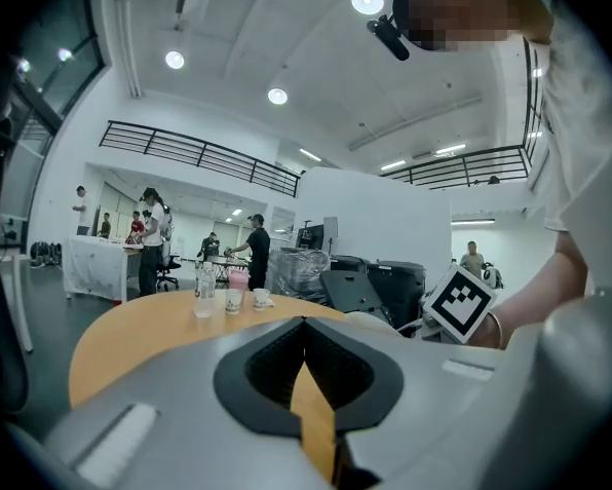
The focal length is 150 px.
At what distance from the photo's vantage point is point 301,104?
4236 mm

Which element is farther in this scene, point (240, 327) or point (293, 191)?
point (293, 191)

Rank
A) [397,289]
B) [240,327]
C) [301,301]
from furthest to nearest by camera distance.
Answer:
[397,289] > [301,301] > [240,327]

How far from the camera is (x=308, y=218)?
4.033 meters

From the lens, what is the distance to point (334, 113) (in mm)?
4517

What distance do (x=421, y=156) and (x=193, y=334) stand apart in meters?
8.137

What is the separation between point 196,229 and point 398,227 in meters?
7.781

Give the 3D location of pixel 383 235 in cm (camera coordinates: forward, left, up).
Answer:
(229.8, -122.5, 14.5)

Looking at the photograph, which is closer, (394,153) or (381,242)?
(381,242)

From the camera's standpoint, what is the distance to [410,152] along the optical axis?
5.571 m

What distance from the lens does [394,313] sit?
1.261 metres

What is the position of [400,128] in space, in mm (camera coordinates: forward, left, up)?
(4497, -3602, 4397)

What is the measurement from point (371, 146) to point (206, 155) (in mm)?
6336

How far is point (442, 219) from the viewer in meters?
1.681

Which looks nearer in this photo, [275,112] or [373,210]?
[373,210]

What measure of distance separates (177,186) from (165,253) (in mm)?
2586

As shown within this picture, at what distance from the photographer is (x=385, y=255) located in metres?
2.214

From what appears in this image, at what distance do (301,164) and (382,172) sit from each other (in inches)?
160.09

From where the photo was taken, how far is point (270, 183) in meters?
4.515

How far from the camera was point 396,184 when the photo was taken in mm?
2251

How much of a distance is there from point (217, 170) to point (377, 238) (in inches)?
167.71

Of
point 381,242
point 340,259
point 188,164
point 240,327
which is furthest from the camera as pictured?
point 188,164

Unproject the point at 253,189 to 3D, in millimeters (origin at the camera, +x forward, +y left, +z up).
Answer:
(4171, 1516, 1591)
